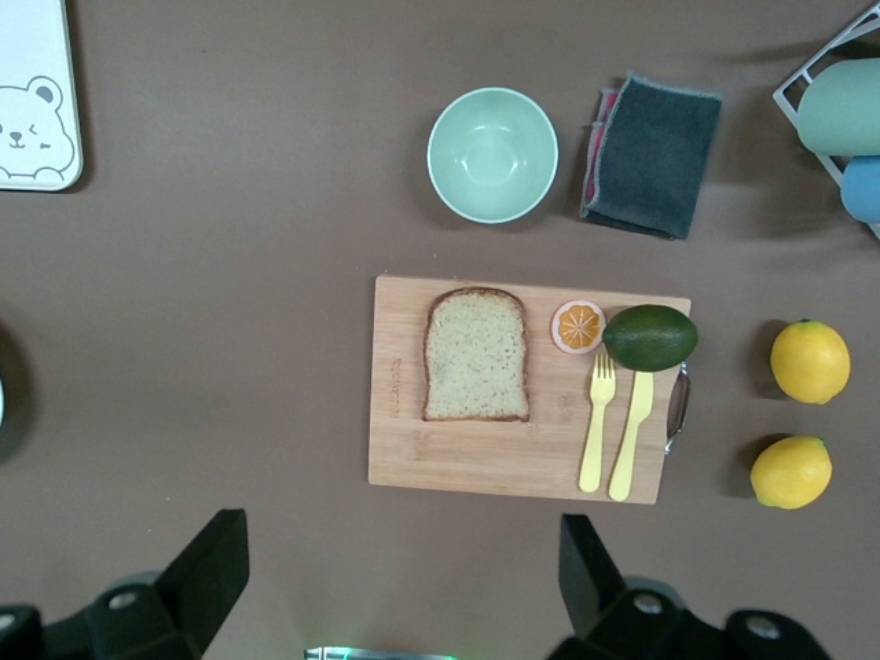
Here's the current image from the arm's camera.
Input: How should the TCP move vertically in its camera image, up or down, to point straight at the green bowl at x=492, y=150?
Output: Up.
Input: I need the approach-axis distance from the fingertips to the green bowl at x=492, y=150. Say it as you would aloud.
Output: Thirty-eight centimetres.
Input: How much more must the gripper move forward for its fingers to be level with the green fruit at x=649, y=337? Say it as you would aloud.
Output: Thirty-four centimetres.
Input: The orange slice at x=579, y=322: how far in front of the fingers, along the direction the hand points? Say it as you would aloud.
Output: Thirty-nine centimetres.
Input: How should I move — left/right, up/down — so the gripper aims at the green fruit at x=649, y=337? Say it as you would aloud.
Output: Right twenty-one centimetres, then up two centimetres.
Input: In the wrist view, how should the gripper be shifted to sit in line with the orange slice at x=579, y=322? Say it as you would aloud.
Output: Right sixteen centimetres, then up two centimetres.
